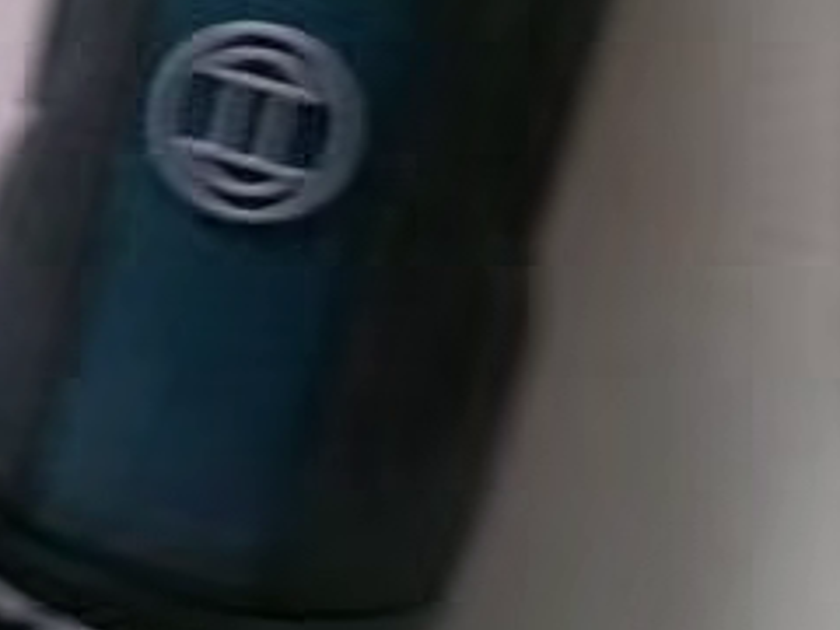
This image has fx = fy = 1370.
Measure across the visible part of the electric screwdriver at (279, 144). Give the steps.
Real span ≈ 3.2 cm
Opposite edges: (36, 76), (535, 216)
Apparent span = √((535 - 36)² + (216 - 76)²) = 518 px
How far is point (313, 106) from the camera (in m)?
0.077
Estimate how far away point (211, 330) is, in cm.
8.0
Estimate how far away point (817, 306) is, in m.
0.104
